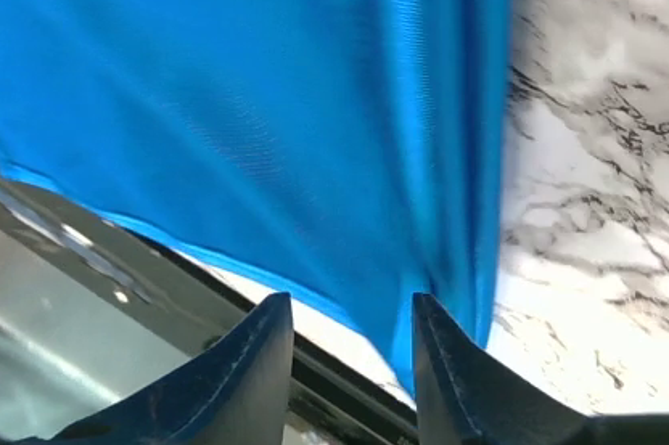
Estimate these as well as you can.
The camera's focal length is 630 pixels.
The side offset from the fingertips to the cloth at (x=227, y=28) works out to 0.027 m to the left.
